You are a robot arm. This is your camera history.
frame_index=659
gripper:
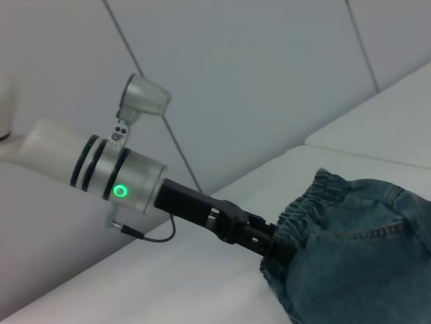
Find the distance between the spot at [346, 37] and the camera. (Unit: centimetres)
93.1 centimetres
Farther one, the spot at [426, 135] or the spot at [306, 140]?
the spot at [306, 140]
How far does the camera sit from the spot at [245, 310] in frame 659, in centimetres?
54.2 centimetres
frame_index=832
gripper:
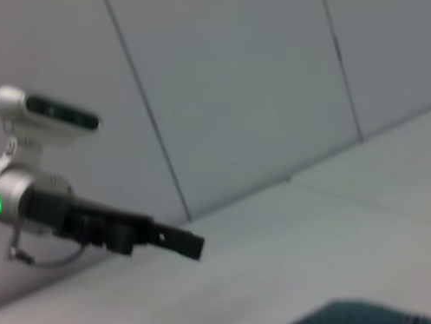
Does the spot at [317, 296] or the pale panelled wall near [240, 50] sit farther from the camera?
the pale panelled wall near [240, 50]
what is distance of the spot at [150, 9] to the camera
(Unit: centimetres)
84.8 centimetres
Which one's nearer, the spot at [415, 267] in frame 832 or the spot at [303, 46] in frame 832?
the spot at [415, 267] in frame 832
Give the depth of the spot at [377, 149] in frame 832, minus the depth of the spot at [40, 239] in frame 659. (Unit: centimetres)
17.1 centimetres
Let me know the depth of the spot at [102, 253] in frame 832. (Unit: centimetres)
90.2 centimetres
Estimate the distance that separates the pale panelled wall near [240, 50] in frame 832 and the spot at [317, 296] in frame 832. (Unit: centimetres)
48.8 centimetres
